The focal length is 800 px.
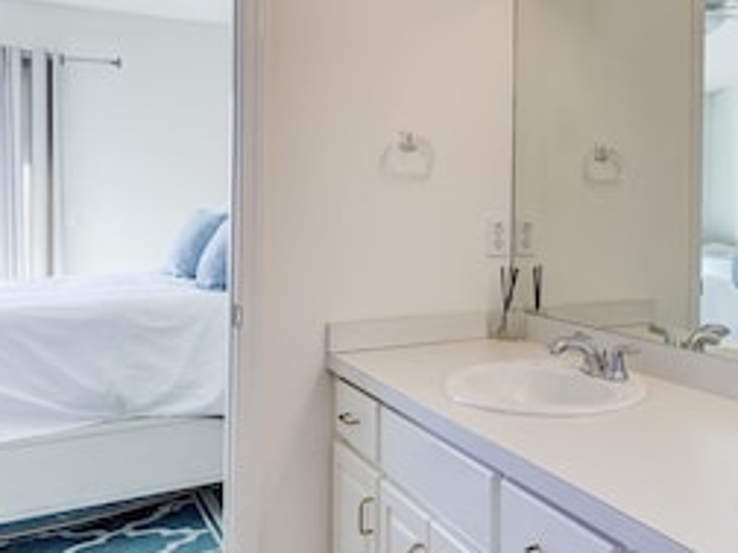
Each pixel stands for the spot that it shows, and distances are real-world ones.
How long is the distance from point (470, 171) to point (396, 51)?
0.39 m

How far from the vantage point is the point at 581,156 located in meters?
2.09

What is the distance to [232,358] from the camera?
211 centimetres

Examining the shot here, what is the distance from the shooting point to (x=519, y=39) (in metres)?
2.25

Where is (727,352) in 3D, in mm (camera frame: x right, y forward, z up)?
(761, 1590, -167)

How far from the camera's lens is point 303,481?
219cm

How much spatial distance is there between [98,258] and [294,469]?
3.68 metres

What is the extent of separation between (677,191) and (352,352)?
0.92 meters

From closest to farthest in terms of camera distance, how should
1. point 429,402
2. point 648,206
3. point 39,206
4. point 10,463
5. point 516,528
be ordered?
point 516,528, point 429,402, point 648,206, point 10,463, point 39,206

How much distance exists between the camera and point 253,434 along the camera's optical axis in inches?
83.4

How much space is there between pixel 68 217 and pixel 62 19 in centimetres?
120

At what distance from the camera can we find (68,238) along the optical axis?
5.41 meters

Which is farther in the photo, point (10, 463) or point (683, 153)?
point (10, 463)

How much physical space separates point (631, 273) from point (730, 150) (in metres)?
0.45

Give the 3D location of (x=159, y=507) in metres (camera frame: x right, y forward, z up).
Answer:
(-0.71, 3.37, -0.84)

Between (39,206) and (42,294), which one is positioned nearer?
(42,294)

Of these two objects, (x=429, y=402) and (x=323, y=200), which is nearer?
(x=429, y=402)

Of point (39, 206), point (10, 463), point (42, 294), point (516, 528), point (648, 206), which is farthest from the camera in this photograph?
point (39, 206)

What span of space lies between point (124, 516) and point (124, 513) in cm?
2

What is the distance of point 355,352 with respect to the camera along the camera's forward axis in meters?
2.14

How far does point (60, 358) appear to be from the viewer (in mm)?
3195

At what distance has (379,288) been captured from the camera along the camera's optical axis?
7.18ft

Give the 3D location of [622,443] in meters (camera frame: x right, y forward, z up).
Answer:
(0.42, 1.29, -0.28)
